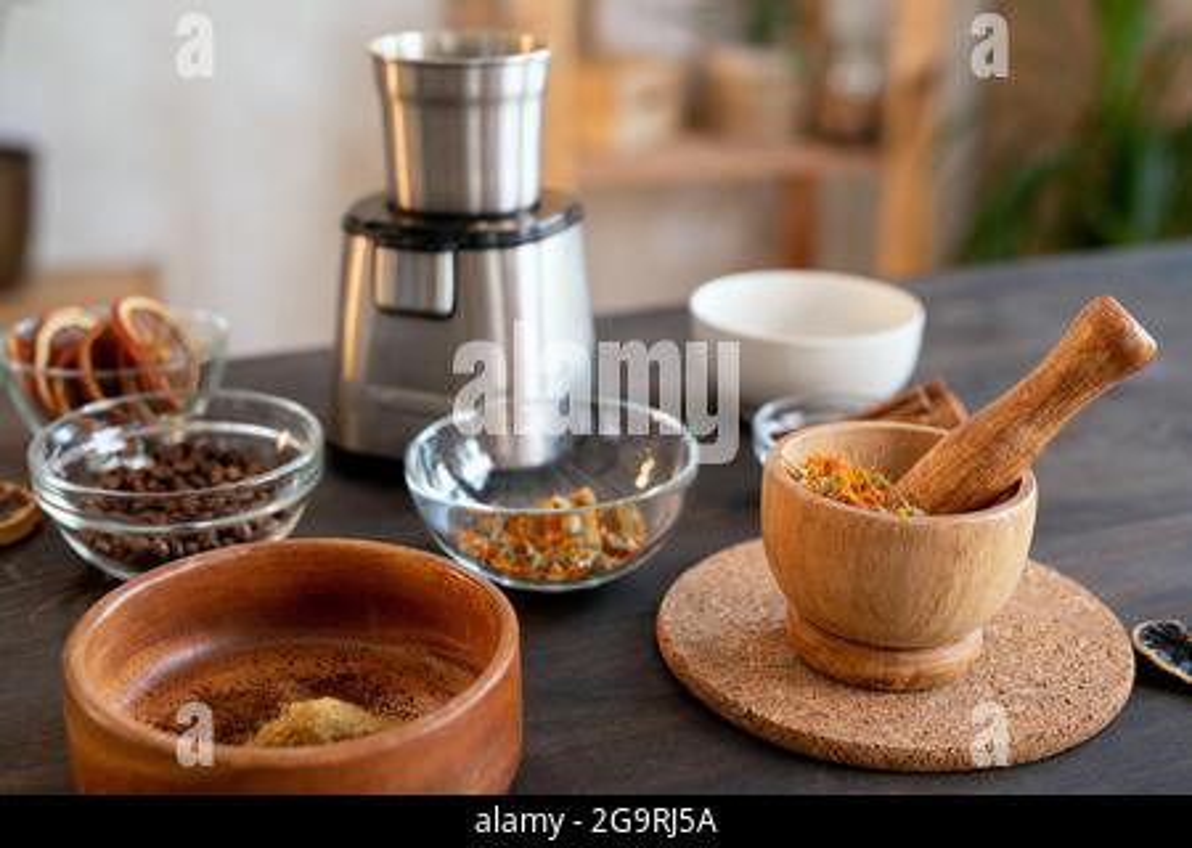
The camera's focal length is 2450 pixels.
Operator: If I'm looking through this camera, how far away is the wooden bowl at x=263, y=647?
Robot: Judging by eye, the wooden bowl at x=263, y=647 is 95.8 cm from the camera.
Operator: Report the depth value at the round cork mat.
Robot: The depth of the round cork mat is 91.3 cm.
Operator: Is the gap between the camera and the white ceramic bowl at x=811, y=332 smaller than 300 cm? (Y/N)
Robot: Y.
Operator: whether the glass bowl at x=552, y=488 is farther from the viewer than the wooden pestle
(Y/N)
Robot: Y.
